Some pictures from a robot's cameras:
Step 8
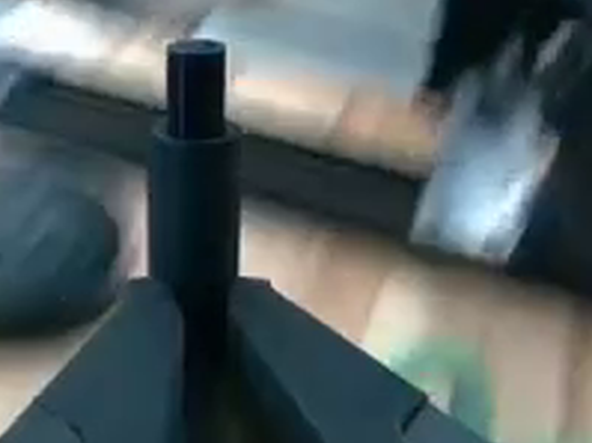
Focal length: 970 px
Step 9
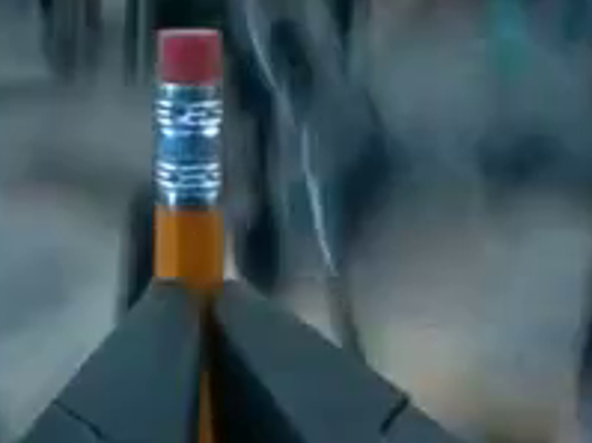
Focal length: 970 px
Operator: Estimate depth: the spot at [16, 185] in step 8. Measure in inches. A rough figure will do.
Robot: 19
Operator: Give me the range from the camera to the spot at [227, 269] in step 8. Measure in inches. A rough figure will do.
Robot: 4
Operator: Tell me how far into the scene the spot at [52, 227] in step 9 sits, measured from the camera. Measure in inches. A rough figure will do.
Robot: 109
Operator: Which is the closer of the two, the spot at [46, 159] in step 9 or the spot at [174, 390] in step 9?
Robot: spot at [174, 390] in step 9
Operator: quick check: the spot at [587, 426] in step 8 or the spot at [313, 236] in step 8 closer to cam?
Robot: spot at [587, 426] in step 8
